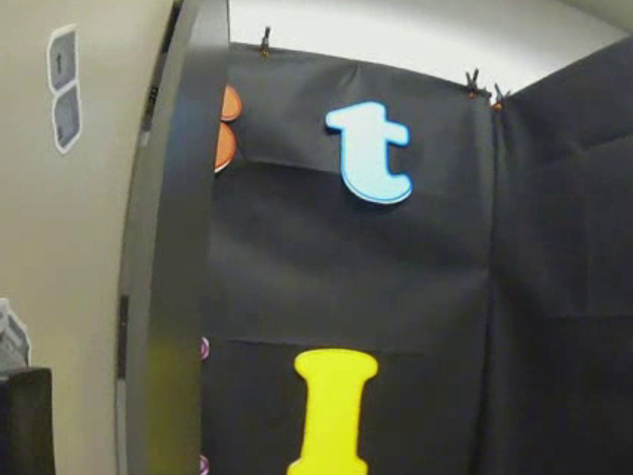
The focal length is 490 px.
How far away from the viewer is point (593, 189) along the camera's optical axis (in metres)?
0.846

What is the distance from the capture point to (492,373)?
1.011 meters

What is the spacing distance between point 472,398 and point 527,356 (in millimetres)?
187

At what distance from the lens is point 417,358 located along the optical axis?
3.283 ft

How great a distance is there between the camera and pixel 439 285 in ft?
3.470

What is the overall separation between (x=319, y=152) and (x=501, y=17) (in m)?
1.079

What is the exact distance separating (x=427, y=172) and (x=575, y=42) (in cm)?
121.9

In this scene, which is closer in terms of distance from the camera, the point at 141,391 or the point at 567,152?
the point at 141,391

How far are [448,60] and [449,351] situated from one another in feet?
3.109

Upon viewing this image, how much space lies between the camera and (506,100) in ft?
3.963

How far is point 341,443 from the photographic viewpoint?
35.68 inches

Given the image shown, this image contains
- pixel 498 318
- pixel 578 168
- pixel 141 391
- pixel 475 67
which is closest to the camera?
pixel 141 391

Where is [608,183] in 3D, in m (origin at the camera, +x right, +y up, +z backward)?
(0.572, 0.145, -0.809)

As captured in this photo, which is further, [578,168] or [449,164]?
[449,164]

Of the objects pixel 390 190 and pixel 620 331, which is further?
pixel 390 190

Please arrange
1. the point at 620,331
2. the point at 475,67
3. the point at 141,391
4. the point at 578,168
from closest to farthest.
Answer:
the point at 141,391 < the point at 620,331 < the point at 578,168 < the point at 475,67

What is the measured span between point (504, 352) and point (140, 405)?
0.918 m

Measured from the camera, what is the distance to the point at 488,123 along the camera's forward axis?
1.233m

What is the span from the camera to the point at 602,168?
2.724ft

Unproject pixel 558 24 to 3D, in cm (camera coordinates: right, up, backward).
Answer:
(98.8, 105.6, -161.7)

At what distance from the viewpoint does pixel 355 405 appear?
93.4 cm

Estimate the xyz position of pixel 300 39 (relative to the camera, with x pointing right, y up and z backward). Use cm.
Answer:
(-3.9, 59.6, -115.3)

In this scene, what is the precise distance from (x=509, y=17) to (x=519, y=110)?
0.699m
